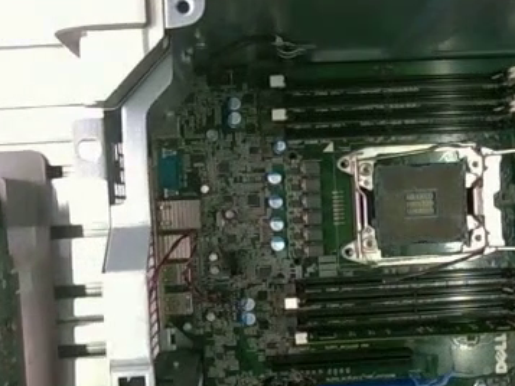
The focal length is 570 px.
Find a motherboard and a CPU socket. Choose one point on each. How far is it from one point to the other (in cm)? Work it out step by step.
Motherboard: at (395, 241), depth: about 35.8 cm
CPU socket: at (427, 198), depth: about 35.8 cm
Difference across the image: about 3.4 cm
Depth difference = 35.8 - 35.8 = 0.0 cm
Straight-line distance = sqrt(difference across the image^2 + depth difference^2) = sqrt(3.4^2 + 0.0^2) = 3.4 cm
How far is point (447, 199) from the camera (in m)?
0.358
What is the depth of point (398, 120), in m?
0.356
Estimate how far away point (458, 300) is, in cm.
36.0
